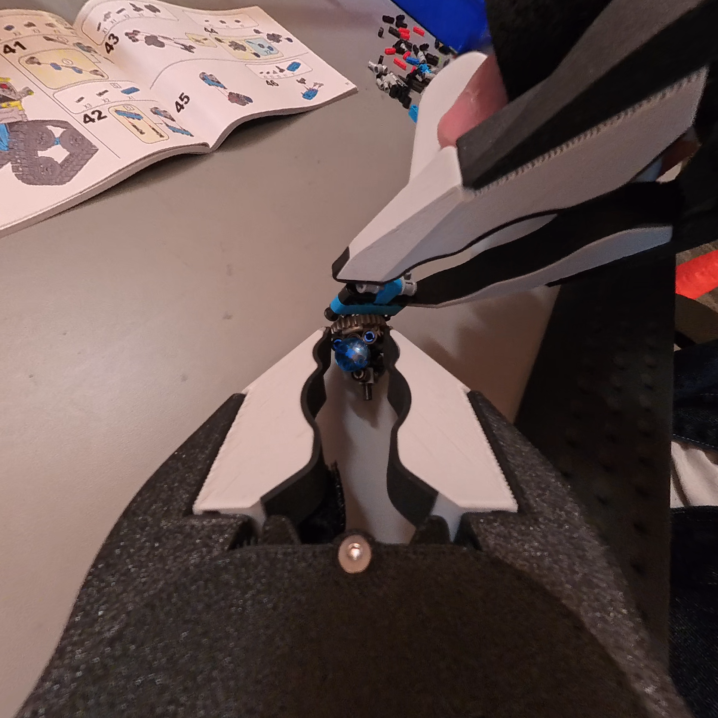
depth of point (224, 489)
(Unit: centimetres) Close to 6.6 cm.
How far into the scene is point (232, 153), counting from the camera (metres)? That's 0.216 m.
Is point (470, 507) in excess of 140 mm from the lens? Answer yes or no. no
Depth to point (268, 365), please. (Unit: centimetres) I'd estimate 16.5 cm.
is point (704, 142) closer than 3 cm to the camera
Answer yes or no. no
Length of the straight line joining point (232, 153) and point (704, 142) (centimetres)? The distance is about 24.5 cm.
